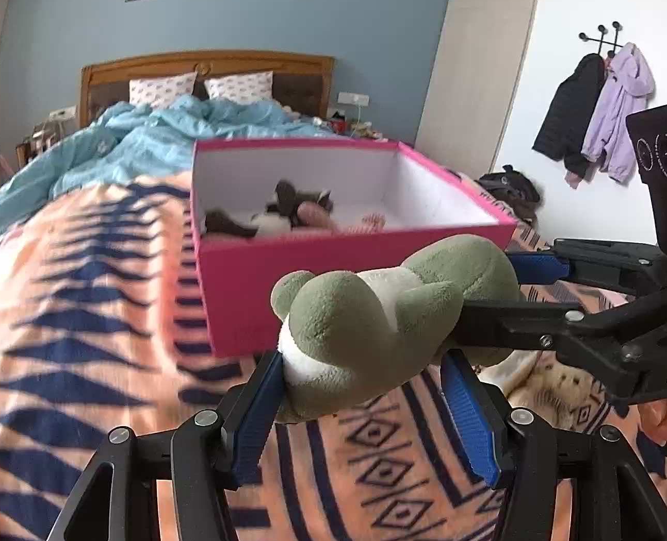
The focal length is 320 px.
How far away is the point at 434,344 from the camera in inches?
4.10

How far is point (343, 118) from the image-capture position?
7.196ft

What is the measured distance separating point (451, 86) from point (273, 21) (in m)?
1.375

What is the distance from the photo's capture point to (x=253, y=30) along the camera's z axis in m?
1.629

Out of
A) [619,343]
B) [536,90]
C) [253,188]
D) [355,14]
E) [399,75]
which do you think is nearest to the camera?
[619,343]

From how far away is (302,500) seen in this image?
159 mm

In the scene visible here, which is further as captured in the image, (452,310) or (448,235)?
(448,235)

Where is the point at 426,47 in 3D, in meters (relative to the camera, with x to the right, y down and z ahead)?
(0.690, -1.788, 1.995)

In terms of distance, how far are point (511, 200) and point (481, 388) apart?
1.726 metres

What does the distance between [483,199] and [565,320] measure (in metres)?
0.268

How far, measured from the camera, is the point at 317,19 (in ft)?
5.566

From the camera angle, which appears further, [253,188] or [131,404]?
[253,188]

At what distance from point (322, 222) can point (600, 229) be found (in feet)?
5.228

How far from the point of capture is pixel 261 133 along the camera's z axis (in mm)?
1130

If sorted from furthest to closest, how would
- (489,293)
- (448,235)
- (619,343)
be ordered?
(448,235) > (489,293) > (619,343)

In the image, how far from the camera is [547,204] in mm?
1467

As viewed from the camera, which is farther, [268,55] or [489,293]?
[268,55]

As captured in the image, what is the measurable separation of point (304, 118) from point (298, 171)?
1.489 meters

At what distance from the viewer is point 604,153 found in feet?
3.330

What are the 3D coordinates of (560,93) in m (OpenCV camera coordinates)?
(1.195, -0.980, 1.189)

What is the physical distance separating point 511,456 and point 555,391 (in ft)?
0.640

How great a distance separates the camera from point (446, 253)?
0.131 m

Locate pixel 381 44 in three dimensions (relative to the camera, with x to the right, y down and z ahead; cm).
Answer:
(30.9, -169.3, 191.2)
